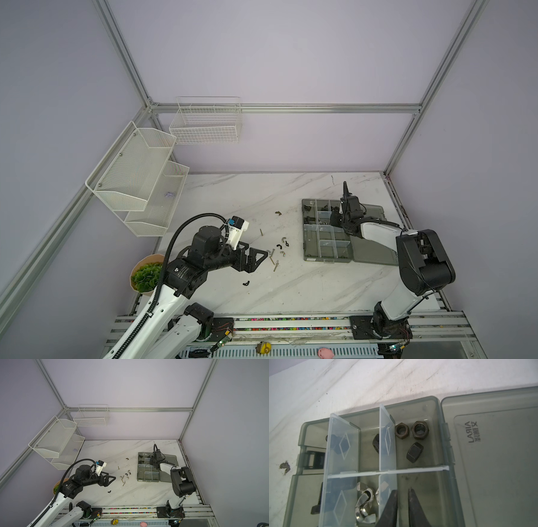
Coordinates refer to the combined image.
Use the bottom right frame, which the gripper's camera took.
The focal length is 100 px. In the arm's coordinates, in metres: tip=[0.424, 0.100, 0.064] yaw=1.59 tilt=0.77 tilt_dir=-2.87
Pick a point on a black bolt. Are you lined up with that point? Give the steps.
Black bolt: at (316, 509)
Where the gripper would land, going straight down: (408, 486)
Gap right in the image ≈ -0.126 m
Gap up in the image ≈ -0.029 m
Image right, in the arm's axes = (cos(yaw), sin(yaw)) = (cos(1.59), sin(1.59)) = (-0.019, 1.000)
Image up, in the arm's axes = (-sin(yaw), cos(yaw)) = (-1.000, -0.019)
Move = gap right * image right + gap up * image up = -0.126 * (-0.019, 1.000) + (-0.029) * (-1.000, -0.019) = (0.031, -0.125) m
Goal = tip + move = (0.424, 0.100) + (0.031, -0.125) = (0.455, -0.025) m
Distance to move = sqrt(0.031^2 + (-0.125)^2) = 0.129 m
Lined up (within 0.02 m)? 0.129 >= 0.02, so no
